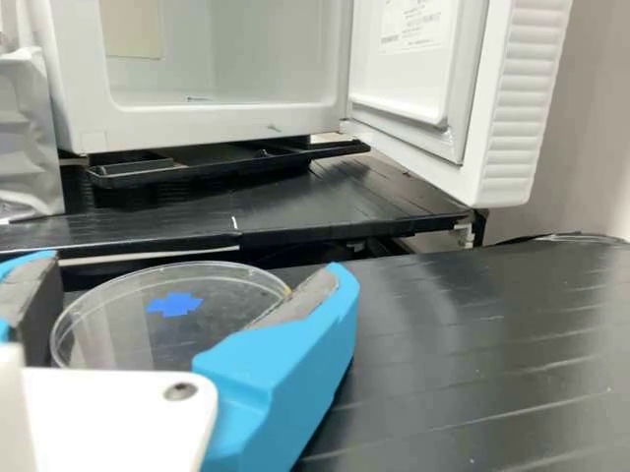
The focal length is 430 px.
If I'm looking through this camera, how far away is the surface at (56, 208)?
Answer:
32.9 cm
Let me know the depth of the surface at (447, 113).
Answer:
25.9 cm
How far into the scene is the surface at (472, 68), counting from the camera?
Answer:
23.9 cm
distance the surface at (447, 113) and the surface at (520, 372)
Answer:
15.9 cm
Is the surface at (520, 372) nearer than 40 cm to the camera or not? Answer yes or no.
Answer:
yes
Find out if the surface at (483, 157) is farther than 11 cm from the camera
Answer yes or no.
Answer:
yes
